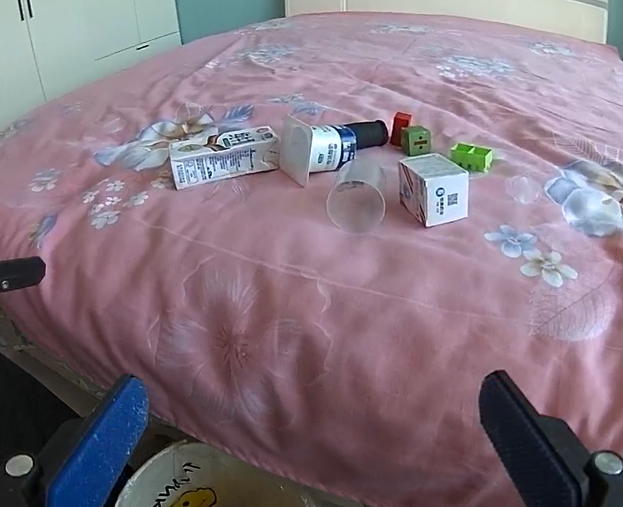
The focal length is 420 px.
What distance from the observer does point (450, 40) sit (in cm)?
124.5

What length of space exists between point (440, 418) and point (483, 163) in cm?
28.6

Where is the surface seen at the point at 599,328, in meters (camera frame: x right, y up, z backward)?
(0.207, -0.053, -0.241)

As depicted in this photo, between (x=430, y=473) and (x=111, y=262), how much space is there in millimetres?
323

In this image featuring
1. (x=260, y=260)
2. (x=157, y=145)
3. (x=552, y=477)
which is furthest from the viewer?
(x=157, y=145)

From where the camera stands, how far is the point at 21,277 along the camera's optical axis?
201mm

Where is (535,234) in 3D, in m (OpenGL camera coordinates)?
(0.195, 0.018, -0.322)

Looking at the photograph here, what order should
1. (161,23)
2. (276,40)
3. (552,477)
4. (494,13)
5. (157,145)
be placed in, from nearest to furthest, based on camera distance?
1. (552,477)
2. (157,145)
3. (276,40)
4. (494,13)
5. (161,23)

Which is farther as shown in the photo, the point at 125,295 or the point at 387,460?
the point at 125,295

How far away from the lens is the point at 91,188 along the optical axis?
0.45m

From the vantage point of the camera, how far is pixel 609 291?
264 millimetres

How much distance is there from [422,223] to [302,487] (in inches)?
12.08

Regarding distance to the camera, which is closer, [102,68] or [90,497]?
[90,497]

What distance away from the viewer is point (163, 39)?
95.26 inches

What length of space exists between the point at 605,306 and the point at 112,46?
2.62 metres

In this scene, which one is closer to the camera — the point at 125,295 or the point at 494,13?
the point at 125,295

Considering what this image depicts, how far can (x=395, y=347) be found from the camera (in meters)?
0.26

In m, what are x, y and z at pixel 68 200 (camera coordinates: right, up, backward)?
(-0.296, 0.066, -0.439)

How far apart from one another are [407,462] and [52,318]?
0.36 m

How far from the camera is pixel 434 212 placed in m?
0.34

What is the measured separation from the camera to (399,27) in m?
1.52

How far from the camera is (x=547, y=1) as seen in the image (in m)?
1.56

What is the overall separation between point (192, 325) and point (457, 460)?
22.1 cm
